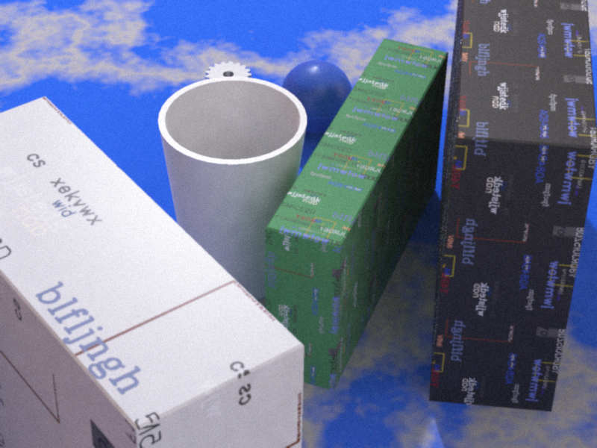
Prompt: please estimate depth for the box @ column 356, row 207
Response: The box @ column 356, row 207 sits about 696mm away.

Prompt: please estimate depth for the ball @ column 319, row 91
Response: The ball @ column 319, row 91 sits about 866mm away.

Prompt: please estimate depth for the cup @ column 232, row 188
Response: The cup @ column 232, row 188 sits about 720mm away.

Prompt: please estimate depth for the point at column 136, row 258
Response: The point at column 136, row 258 sits about 485mm away.

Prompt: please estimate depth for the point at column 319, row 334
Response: The point at column 319, row 334 sits about 713mm away.

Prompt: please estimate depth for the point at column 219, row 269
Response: The point at column 219, row 269 sits about 482mm away.

